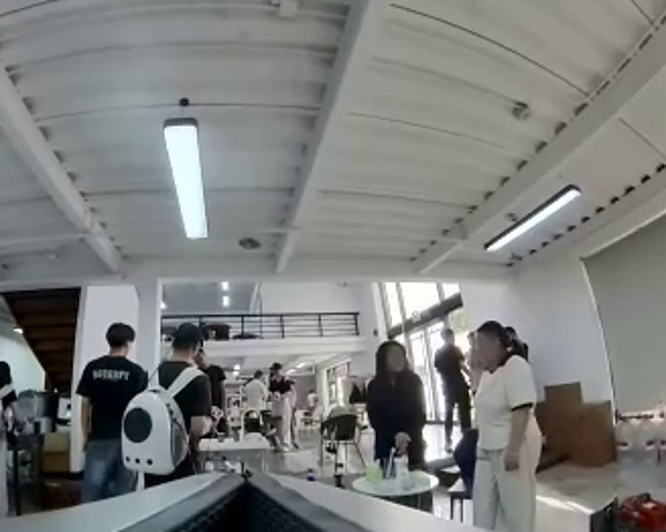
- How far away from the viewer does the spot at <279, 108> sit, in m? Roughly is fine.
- 1.87 m
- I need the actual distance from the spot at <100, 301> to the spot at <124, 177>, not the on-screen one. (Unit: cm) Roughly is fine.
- 199 cm
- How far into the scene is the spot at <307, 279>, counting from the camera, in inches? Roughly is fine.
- 147 in
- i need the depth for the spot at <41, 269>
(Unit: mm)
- 2660 mm
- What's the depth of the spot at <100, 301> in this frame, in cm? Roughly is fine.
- 307 cm
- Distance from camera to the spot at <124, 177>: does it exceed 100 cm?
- yep
